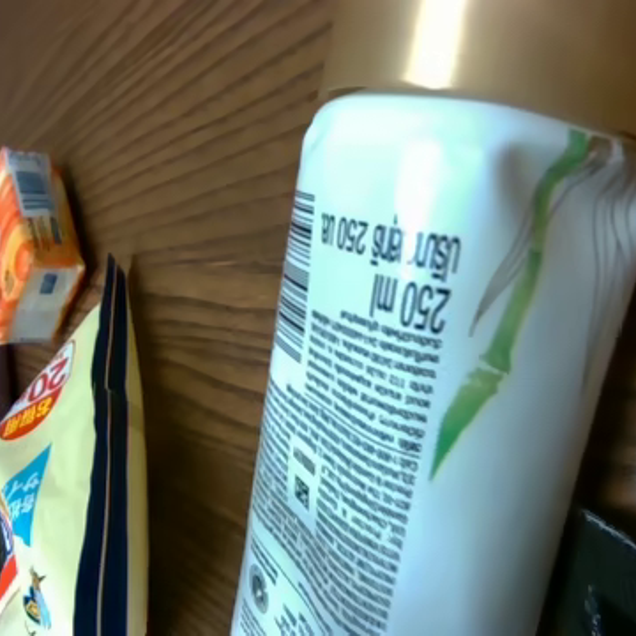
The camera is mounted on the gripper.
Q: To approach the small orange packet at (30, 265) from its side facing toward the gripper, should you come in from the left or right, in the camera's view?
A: right
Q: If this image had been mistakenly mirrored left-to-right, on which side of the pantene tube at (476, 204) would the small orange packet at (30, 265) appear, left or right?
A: right
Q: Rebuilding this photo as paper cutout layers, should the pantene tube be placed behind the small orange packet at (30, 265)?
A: no
